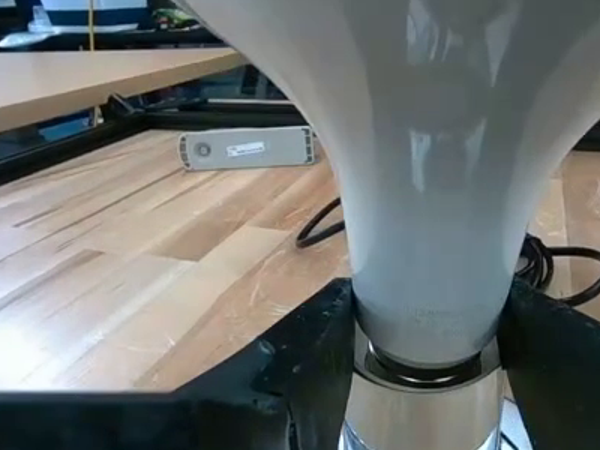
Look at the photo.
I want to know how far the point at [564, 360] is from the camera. 2.7 inches.
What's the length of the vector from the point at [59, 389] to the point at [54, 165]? 14.0 inches.
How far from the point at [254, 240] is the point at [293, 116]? 10.3 inches.
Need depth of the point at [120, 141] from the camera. 22.9 inches.
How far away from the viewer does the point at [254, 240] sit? 12.7 inches.
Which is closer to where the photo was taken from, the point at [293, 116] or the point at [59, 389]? The point at [59, 389].
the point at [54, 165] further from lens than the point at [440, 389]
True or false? True.
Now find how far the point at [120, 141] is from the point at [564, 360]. 22.8 inches.
